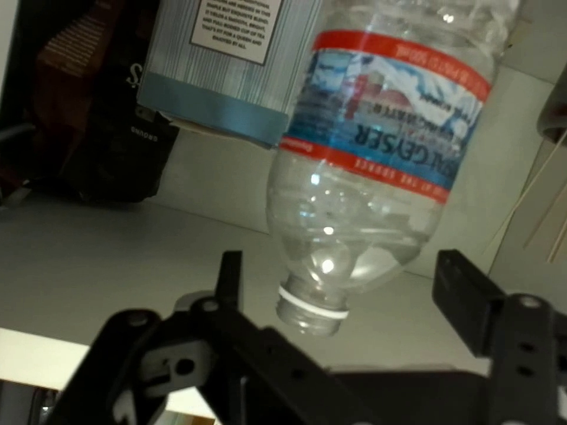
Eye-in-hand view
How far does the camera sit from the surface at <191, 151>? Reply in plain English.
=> Looks like 37.0 centimeters.
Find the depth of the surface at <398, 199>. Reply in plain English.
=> Approximately 13.6 centimeters.
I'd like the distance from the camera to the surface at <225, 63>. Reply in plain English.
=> Roughly 21.7 centimeters from the viewpoint.
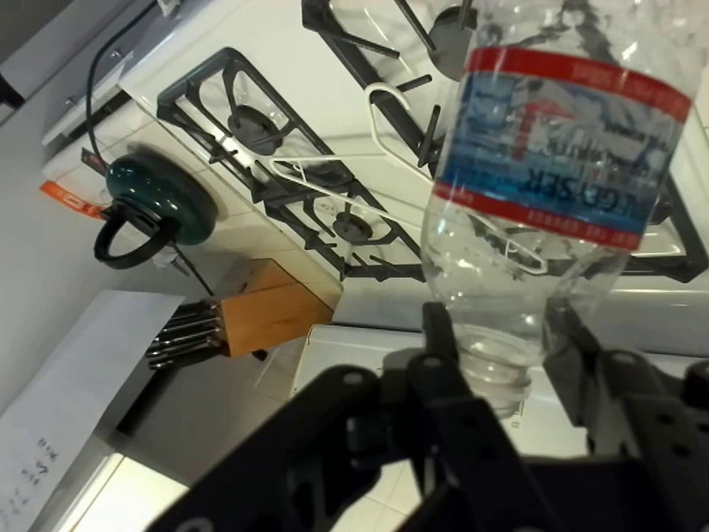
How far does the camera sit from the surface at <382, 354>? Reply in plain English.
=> Looks like 85.9 centimeters.
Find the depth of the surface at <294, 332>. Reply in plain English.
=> Approximately 115.4 centimeters.
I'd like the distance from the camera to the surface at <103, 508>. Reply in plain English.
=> Roughly 83.7 centimeters from the viewpoint.
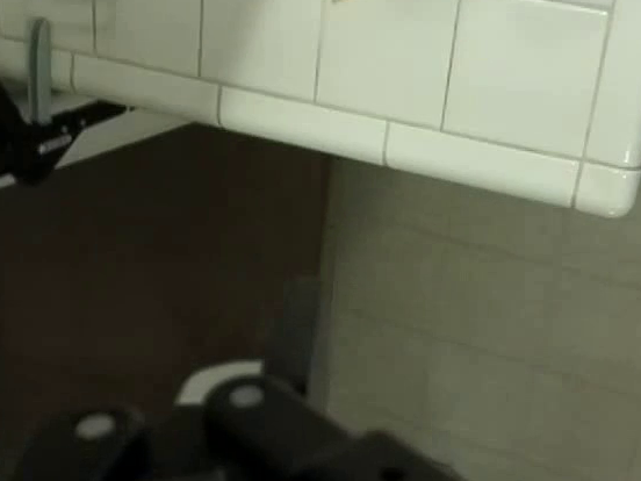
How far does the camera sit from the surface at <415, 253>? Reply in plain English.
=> Looks like 168.6 centimeters.
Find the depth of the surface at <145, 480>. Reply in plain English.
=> Approximately 11.3 centimeters.
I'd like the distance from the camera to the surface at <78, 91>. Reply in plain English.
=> Roughly 81.0 centimeters from the viewpoint.
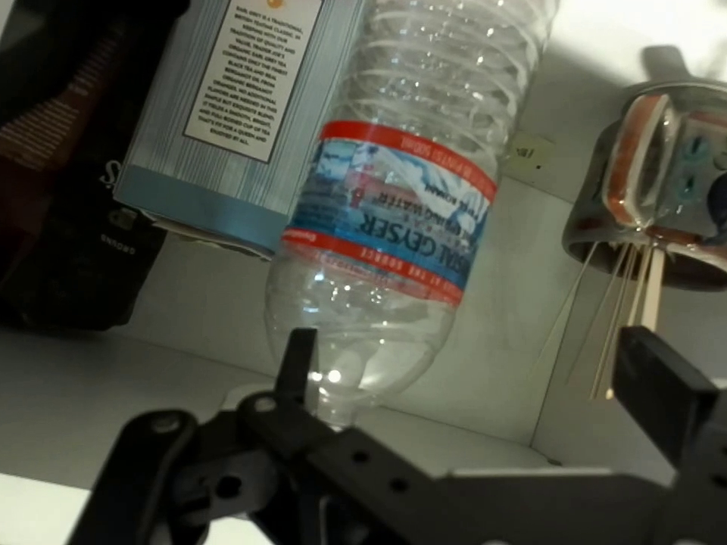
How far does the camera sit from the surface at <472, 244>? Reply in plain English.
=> Looks like 17.0 centimeters.
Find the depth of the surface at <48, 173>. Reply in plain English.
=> Approximately 30.7 centimeters.
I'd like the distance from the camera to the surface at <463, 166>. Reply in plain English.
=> Roughly 16.2 centimeters from the viewpoint.
